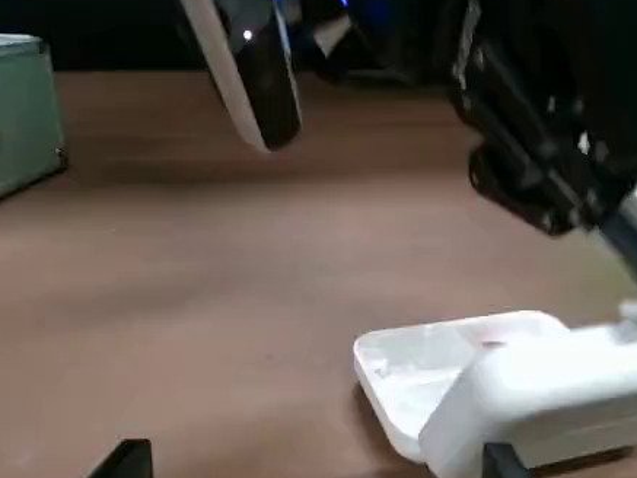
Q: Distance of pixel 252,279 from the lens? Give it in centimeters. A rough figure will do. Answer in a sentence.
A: The depth of pixel 252,279 is 36 cm.
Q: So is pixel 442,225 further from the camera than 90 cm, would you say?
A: No.
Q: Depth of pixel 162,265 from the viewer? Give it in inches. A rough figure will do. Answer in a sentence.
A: Pixel 162,265 sits 15 in from the camera.
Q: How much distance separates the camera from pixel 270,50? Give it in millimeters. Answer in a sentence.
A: Looking through the camera, pixel 270,50 is about 167 mm away.
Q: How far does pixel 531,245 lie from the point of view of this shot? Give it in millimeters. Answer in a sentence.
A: In this image, the depth of pixel 531,245 is roughly 413 mm.
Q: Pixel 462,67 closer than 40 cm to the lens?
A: Yes.
